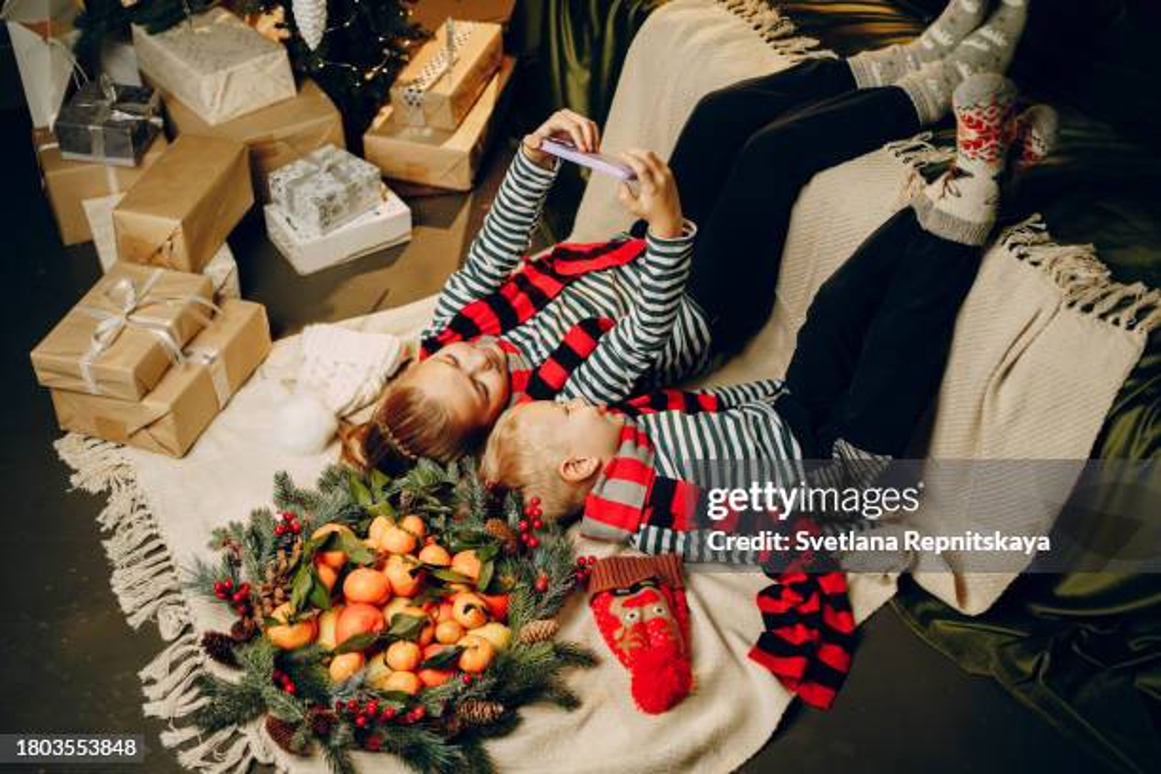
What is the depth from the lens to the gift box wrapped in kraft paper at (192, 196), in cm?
187.0
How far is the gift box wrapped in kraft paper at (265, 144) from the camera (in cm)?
214.5
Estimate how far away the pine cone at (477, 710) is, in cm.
124.3
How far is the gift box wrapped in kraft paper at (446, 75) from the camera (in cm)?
227.0
